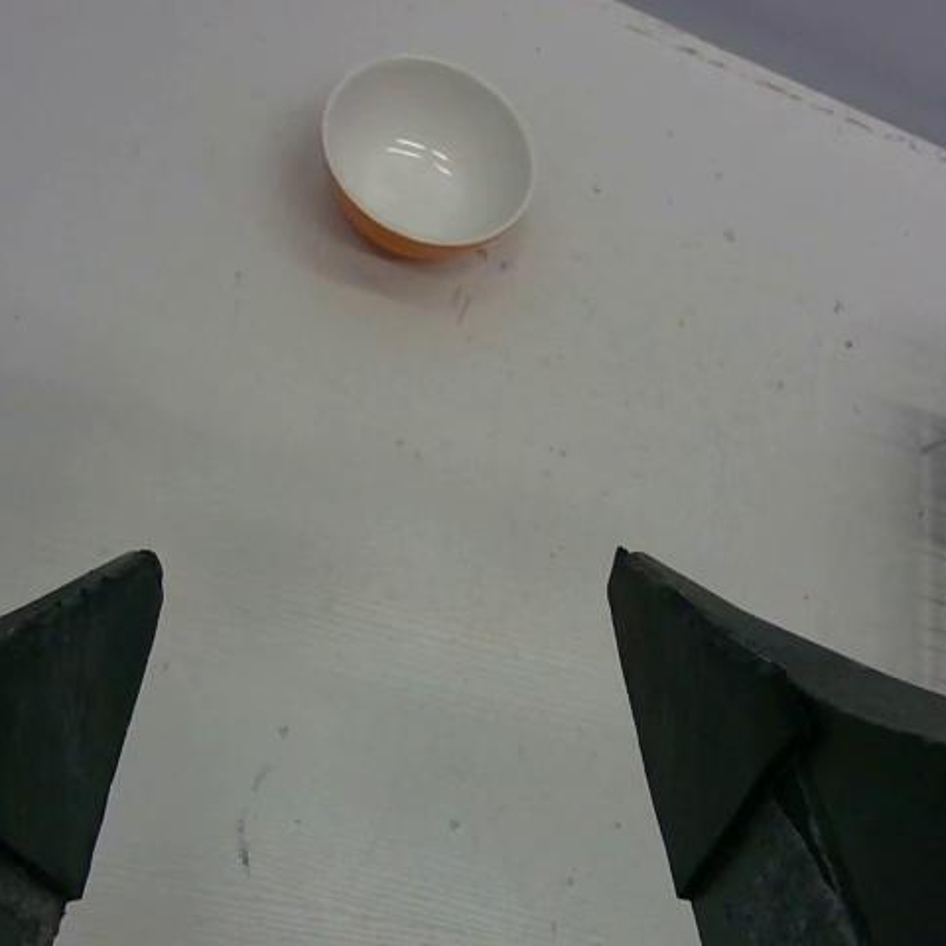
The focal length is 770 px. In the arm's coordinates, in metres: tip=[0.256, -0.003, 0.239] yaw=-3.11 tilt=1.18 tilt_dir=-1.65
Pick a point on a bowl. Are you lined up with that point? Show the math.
Bowl: at (428, 152)
Spot straight below the gripper: (272, 681)
Gap right in the picture ≈ 0.073 m
Gap up in the picture ≈ 0.307 m
Picture right, in the arm's axes = (cos(yaw), sin(yaw)) = (cos(-3.11), sin(-3.11)) = (-1.000, -0.032)
Picture up, in the arm's axes = (-sin(yaw), cos(yaw)) = (0.032, -1.000)
Move = gap right × picture right + gap up × picture up = 0.073 × (-1.000, -0.032) + 0.307 × (0.032, -1.000) = (-0.063, -0.309) m
Target = tip + move = (0.256, -0.003) + (-0.063, -0.309) = (0.193, -0.312) m
Distance to move = √((-0.063)² + (-0.309)²) = 0.315 m
Lined up (within 0.02 m)? 0.315 ≥ 0.02, so no
